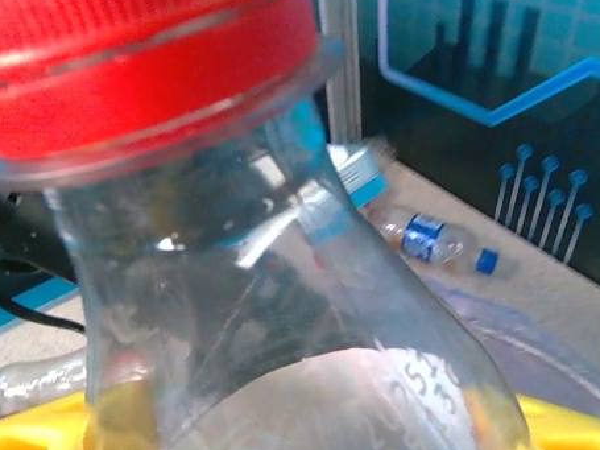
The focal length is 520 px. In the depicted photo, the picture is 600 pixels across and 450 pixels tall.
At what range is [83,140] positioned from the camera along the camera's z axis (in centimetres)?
5.6

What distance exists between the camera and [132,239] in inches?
2.46

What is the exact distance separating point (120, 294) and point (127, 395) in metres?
0.01

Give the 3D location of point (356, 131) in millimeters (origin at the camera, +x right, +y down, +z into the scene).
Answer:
(101, -167, 920)

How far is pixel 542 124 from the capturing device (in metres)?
0.60

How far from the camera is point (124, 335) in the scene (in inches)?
2.61

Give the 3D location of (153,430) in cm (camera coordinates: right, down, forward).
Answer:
(-1.8, 2.5, 6.4)

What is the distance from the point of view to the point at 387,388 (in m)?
0.07

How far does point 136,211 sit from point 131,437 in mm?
29

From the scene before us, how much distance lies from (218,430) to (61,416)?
30 millimetres

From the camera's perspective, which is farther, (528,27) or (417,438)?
(528,27)

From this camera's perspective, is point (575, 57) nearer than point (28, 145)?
No

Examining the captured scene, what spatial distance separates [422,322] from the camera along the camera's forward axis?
70mm

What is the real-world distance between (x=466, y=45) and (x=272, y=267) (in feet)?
2.16

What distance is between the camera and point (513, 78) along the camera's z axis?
1.987 feet

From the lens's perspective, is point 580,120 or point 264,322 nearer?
point 264,322

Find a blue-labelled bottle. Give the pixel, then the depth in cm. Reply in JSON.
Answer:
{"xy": [438, 238], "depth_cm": 64.0}

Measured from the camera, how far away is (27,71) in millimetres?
53
